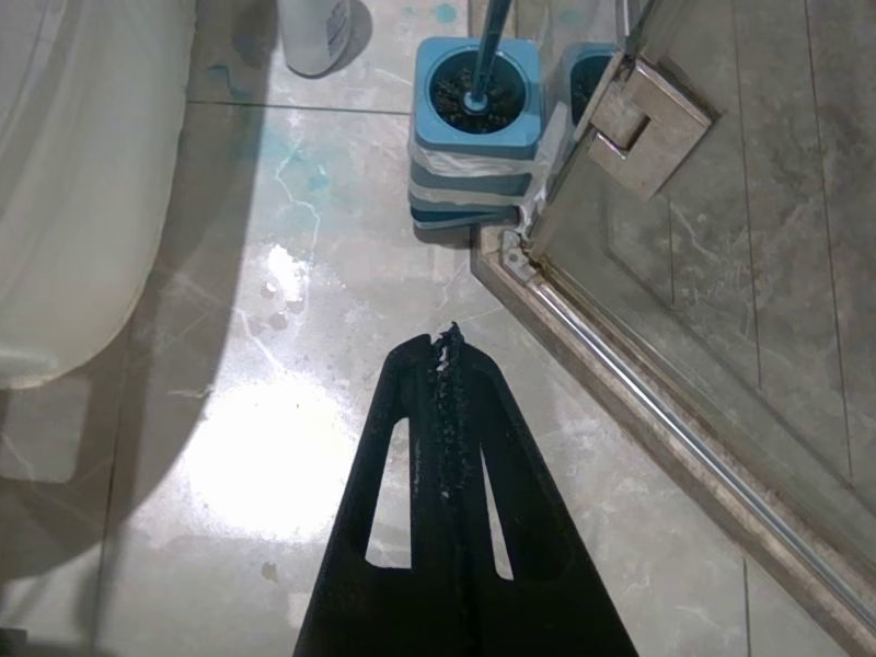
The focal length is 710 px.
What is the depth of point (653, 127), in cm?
41.1
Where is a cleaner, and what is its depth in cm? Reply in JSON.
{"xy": [309, 39], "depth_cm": 70.8}
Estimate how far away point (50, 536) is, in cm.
65.8
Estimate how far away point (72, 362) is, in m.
0.670
